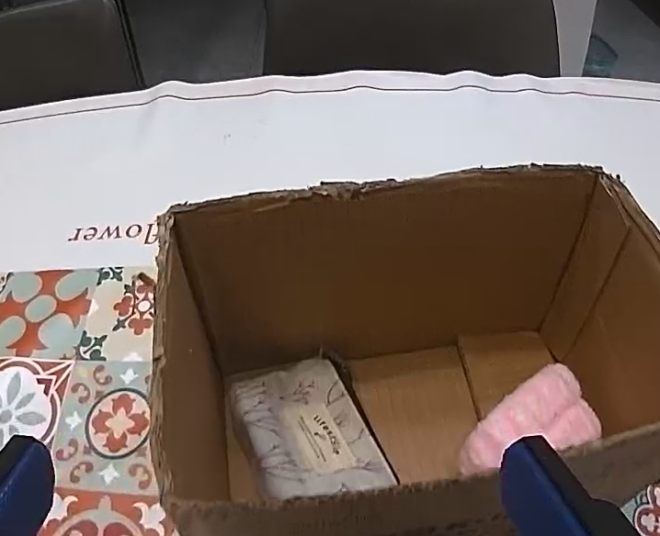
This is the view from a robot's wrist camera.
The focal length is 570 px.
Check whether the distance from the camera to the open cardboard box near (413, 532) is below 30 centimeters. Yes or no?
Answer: Yes
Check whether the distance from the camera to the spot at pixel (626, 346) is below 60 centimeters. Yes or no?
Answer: Yes
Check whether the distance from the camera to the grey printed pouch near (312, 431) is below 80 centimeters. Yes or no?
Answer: Yes
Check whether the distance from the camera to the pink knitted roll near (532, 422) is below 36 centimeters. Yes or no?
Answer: Yes
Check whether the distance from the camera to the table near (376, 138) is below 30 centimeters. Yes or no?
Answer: No
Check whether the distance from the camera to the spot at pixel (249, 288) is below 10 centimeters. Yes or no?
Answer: No
